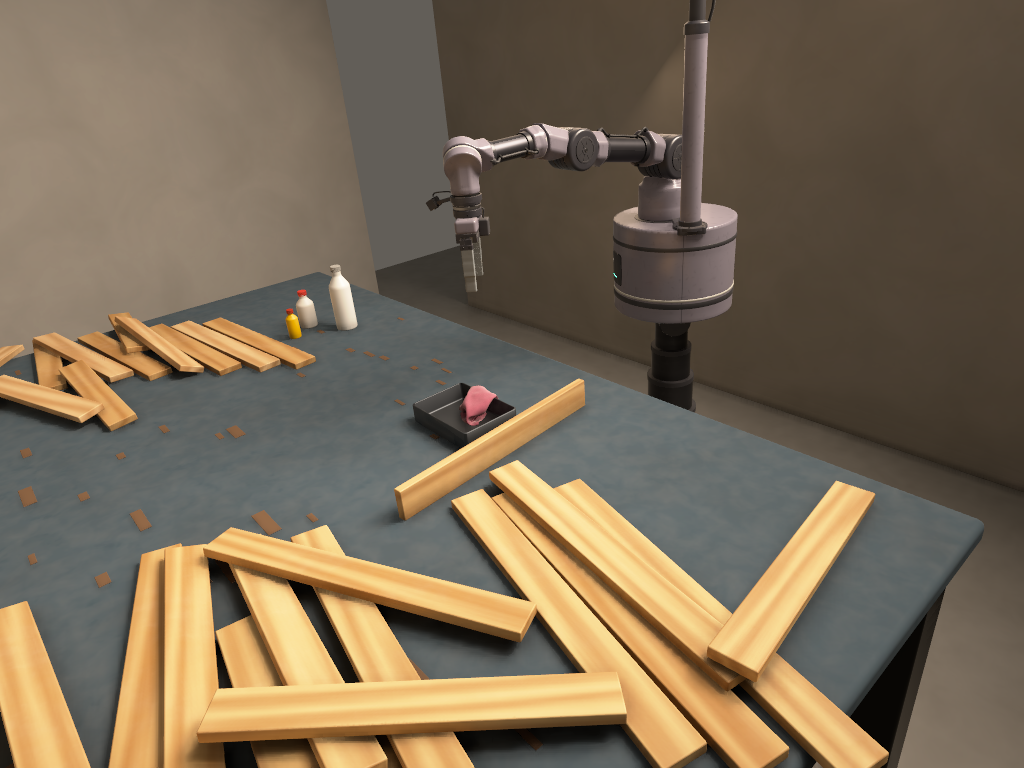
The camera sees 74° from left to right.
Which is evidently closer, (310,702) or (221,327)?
(310,702)

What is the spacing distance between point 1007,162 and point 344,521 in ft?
7.492

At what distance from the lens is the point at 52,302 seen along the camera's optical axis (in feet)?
9.758

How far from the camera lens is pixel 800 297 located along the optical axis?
9.290 feet

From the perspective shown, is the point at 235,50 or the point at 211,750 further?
the point at 235,50

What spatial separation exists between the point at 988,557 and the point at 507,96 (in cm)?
306.5

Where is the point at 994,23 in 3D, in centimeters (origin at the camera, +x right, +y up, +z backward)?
(146.1, 109.2, -204.2)

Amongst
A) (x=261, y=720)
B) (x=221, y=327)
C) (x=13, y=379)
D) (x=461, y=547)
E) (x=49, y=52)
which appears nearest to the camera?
(x=261, y=720)

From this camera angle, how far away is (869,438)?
282.3 centimetres

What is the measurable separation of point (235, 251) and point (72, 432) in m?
1.830

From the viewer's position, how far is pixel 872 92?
7.729ft

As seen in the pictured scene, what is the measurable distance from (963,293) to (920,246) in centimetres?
21.8

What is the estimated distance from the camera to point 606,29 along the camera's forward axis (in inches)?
121.29

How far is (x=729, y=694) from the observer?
0.909 meters

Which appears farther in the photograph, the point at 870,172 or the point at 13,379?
the point at 870,172

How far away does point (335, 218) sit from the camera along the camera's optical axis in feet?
12.256

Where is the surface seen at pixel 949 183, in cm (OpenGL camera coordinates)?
(147.9, 67.8, -227.8)

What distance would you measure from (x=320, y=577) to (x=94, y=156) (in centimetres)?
266.8

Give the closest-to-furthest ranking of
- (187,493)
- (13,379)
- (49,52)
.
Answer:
1. (187,493)
2. (13,379)
3. (49,52)

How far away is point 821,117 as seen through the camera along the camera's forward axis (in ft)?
8.245

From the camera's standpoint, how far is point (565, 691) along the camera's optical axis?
902mm

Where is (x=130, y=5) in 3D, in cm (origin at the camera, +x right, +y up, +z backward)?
(-161.4, 160.1, -285.2)

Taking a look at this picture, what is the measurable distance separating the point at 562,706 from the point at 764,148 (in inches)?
97.82
